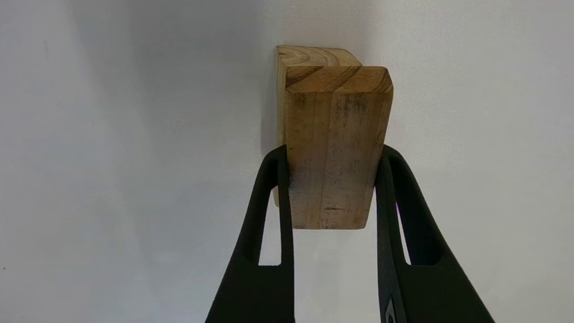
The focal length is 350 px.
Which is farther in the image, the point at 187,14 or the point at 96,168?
the point at 96,168

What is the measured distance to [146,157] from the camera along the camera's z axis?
0.170 m

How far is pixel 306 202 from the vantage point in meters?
0.121

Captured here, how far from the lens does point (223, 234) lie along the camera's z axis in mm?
195

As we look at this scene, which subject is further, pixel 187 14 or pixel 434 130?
pixel 434 130

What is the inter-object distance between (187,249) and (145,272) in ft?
0.099

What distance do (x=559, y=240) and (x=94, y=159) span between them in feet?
0.945

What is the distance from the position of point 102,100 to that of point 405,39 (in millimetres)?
138

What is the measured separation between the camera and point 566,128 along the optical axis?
0.184 metres

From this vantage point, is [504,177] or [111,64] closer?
[111,64]

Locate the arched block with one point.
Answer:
[306,57]

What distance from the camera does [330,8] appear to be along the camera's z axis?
146mm

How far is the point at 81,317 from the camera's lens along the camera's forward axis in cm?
21.1

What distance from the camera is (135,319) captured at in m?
0.217

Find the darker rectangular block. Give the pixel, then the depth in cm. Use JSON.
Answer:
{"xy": [334, 137], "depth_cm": 10.6}

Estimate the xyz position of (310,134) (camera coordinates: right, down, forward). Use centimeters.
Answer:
(0.7, -0.8, 10.5)

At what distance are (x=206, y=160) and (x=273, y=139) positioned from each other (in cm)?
3.5

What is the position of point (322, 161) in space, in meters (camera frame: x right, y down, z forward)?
(0.012, 0.000, 0.111)

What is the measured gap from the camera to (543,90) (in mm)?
172
